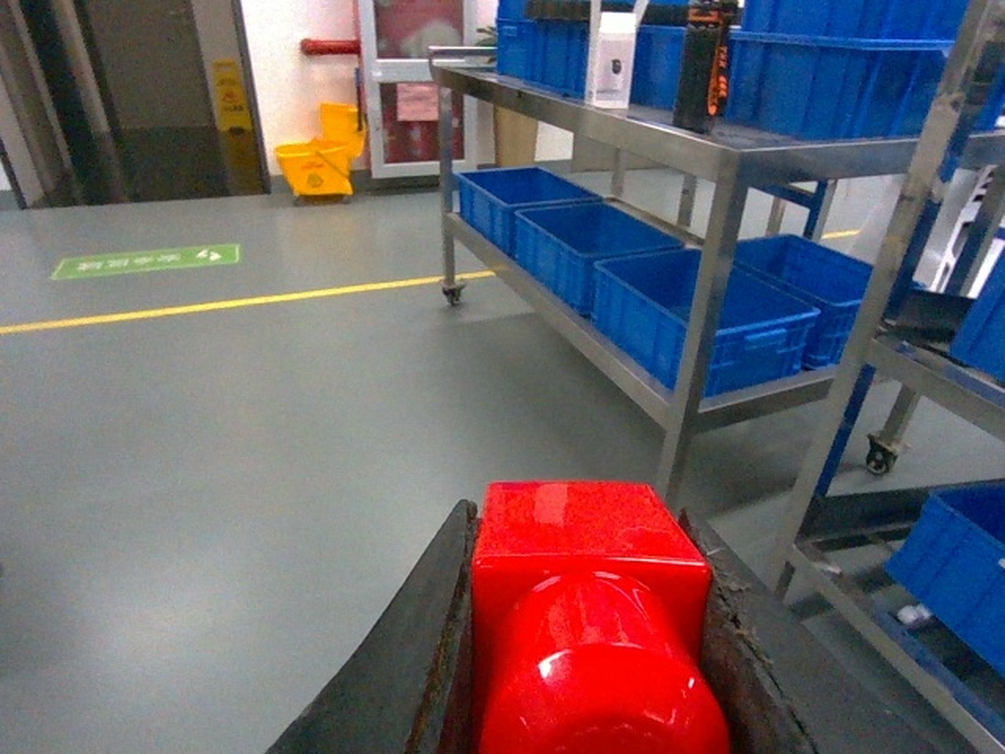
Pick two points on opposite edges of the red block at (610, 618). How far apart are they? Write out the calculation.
Actual size ≈ 3.0 cm
Edges: (475, 618), (702, 618)
Size in the image = 702 - 475 = 227 px
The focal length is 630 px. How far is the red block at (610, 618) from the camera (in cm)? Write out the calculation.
Distance from the camera = focal length × actual size / size in the image = 630 × 3.0 / 227 = 8.3 cm
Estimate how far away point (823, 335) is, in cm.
139.6
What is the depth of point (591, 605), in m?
0.076
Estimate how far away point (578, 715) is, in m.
0.065
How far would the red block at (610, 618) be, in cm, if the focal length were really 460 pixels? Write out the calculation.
Distance from the camera = focal length × actual size / size in the image = 460 × 3.0 / 227 = 6.1 cm
